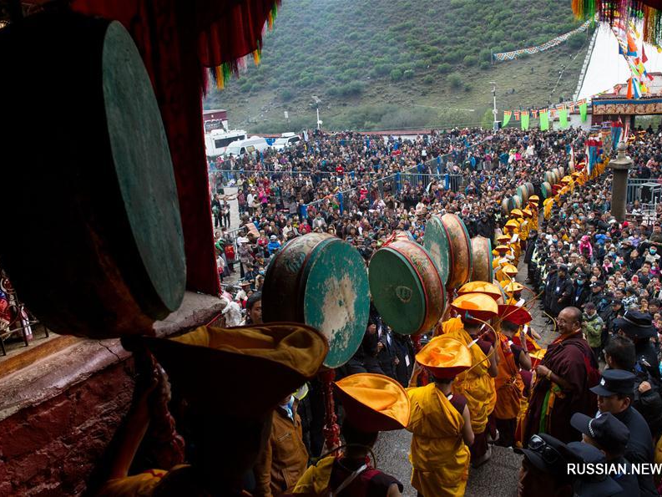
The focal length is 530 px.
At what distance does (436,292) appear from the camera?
3.96 m

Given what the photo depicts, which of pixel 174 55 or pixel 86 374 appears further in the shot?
pixel 174 55

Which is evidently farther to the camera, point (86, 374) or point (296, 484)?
point (296, 484)

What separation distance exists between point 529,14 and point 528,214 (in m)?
70.4

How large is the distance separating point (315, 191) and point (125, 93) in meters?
21.9

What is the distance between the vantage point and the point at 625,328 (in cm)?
491

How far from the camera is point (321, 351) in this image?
4.79 feet

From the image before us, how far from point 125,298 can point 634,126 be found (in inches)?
1539

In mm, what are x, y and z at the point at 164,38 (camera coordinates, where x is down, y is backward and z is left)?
(-1236, -3171, 984)

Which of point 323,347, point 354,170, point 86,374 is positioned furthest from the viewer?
point 354,170

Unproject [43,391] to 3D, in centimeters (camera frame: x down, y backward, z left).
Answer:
(59, -225, 119)

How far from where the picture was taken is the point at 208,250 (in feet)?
12.0

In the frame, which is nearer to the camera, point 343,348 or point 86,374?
point 86,374

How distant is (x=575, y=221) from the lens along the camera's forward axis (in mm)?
13990

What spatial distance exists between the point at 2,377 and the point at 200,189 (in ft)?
5.16

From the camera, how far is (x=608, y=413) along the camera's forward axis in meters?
3.24

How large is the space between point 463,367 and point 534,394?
4.27 feet

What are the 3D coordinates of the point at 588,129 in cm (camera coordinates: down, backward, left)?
(-770, -3415, -1669)

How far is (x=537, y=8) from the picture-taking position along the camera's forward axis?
2925 inches

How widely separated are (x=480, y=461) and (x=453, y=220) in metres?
2.31

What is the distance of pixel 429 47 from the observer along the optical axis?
7440 centimetres

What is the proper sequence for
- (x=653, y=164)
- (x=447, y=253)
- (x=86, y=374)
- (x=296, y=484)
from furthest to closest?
(x=653, y=164), (x=447, y=253), (x=296, y=484), (x=86, y=374)

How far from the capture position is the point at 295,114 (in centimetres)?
6997
